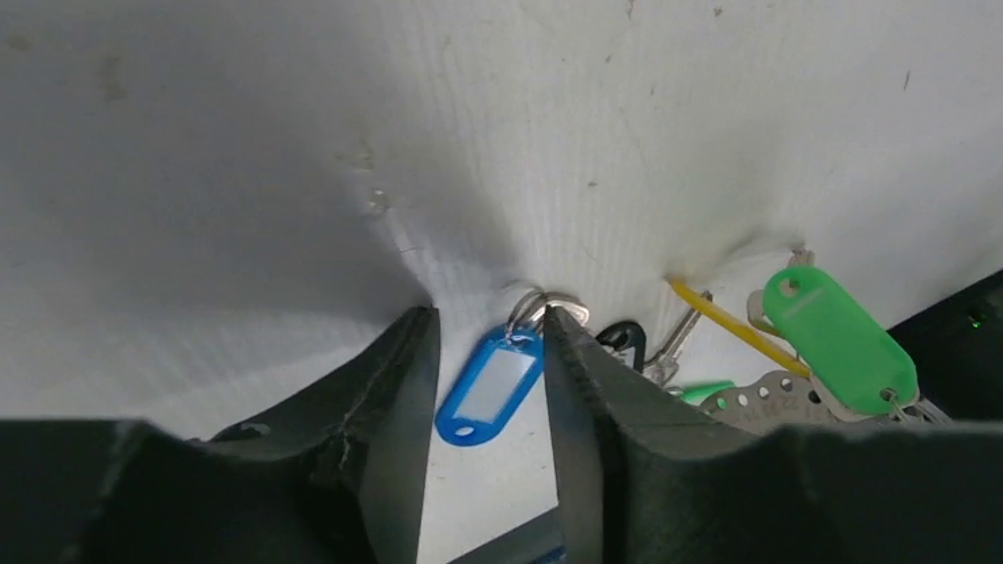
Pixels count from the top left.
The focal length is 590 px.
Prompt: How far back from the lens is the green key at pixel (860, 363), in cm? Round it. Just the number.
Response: 17

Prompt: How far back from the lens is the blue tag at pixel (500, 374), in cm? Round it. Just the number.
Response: 18

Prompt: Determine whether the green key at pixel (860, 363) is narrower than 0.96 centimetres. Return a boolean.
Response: False

